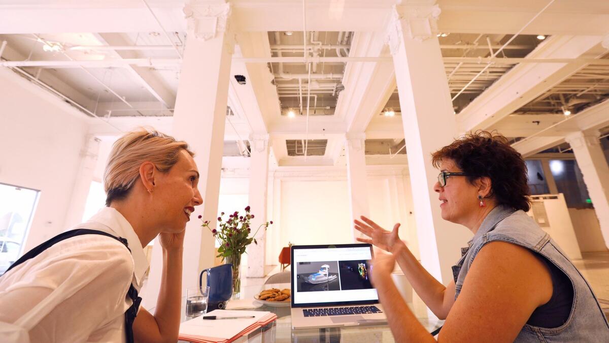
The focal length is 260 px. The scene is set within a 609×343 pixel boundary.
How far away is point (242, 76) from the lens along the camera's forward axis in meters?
5.04

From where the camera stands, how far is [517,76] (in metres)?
5.75

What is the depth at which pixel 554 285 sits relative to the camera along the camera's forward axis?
749mm

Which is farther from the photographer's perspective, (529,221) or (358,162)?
(358,162)

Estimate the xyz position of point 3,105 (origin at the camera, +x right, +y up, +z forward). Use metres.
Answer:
(-6.63, 1.44, 5.77)

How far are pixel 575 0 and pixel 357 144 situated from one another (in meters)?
4.95

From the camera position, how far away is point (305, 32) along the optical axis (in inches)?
143

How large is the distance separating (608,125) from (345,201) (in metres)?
8.50

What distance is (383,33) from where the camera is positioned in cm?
395

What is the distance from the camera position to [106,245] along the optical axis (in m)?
0.58

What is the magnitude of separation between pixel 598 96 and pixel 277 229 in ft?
35.4

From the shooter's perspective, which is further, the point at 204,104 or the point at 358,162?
the point at 358,162

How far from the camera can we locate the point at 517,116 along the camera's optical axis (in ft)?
25.5

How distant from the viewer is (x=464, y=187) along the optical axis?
108 cm

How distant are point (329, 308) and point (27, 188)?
8424 millimetres

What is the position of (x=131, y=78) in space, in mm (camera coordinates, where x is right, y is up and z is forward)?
(-4145, 2221, 6254)

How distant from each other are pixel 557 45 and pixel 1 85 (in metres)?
11.5

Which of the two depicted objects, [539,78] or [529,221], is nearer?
[529,221]

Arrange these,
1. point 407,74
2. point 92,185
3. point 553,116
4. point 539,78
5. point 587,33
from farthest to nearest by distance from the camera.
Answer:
point 92,185, point 553,116, point 539,78, point 587,33, point 407,74

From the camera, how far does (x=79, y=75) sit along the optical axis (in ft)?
20.7

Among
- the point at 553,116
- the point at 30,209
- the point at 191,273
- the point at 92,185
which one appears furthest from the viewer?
the point at 92,185

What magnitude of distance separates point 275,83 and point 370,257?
526 centimetres

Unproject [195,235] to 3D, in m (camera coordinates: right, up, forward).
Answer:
(-1.07, -0.63, 2.56)
